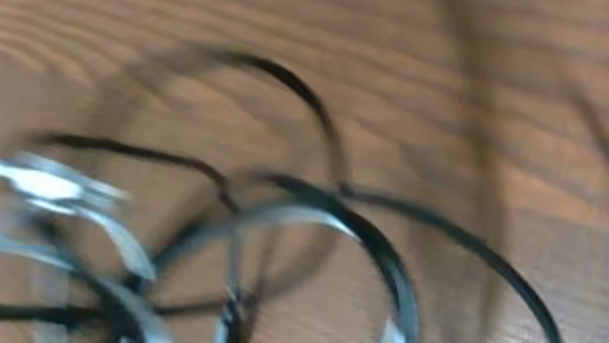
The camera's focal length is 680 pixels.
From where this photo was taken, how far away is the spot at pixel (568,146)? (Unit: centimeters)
approximately 25.1cm
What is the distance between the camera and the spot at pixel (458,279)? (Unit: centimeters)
approximately 26.9cm
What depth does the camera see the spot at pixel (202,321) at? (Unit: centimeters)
approximately 35.2cm
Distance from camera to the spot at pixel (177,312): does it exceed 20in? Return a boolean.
false
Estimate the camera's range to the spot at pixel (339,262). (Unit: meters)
approximately 0.306m
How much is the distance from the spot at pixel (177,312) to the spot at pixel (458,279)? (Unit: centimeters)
approximately 16.6cm
